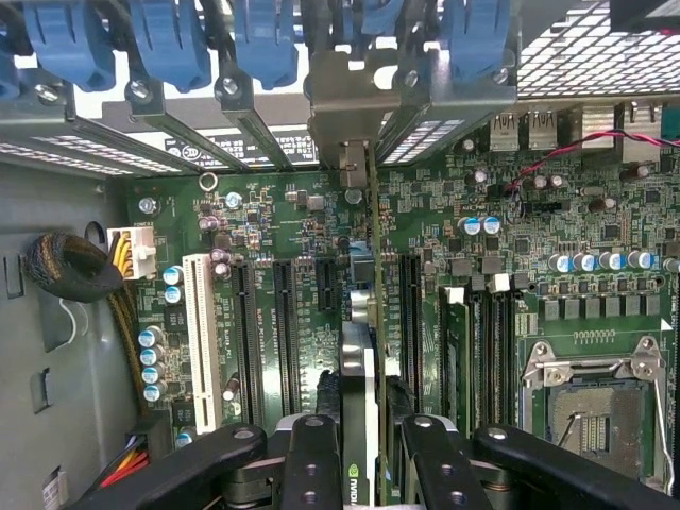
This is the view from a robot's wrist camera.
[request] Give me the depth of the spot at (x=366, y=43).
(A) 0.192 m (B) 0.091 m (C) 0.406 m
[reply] (B) 0.091 m
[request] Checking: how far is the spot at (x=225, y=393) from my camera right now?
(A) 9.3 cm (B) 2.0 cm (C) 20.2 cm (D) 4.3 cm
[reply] (C) 20.2 cm
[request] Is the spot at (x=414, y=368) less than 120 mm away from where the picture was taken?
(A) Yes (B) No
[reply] (B) No
